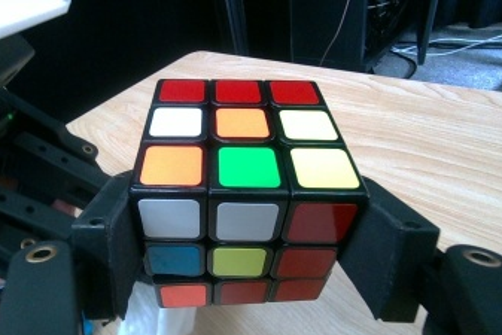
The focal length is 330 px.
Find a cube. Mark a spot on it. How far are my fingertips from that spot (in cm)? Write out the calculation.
Where the fingertips would meet: pixel (230, 197), depth ≈ 11.2 cm
Cube: pixel (248, 194), depth ≈ 7.3 cm
Forward = object depth - fingertip depth = 7.3 - 11.2 = -3.9 cm
Right of the fingertips ≈ 0.1 cm
Down from the fingertips ≈ -0.3 cm
Total distance = sqrt(forward^2 + right^2 + down^2) = sqrt((-3.9)^2 + 0.1^2 + (-0.3)^2) = 3.9 cm
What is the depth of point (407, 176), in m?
0.250
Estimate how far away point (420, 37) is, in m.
1.293
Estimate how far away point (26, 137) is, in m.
0.135
